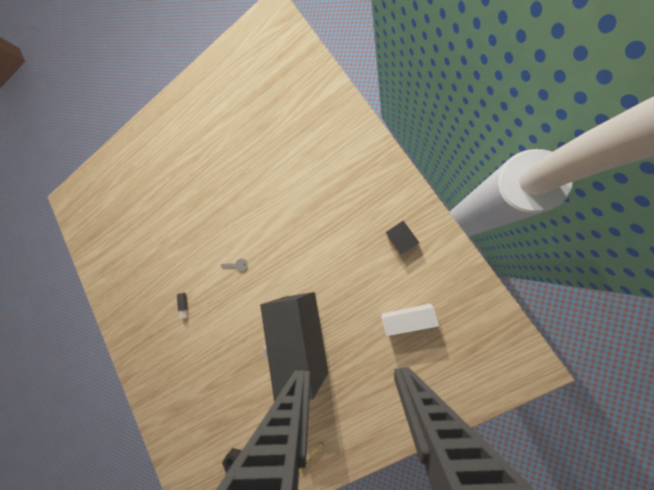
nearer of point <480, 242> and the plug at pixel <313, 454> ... The plug at pixel <313, 454>.
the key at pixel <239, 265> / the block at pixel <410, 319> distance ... 12.3 in.
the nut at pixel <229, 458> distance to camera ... 17.7 in.
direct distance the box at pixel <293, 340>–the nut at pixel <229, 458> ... 11.2 in.
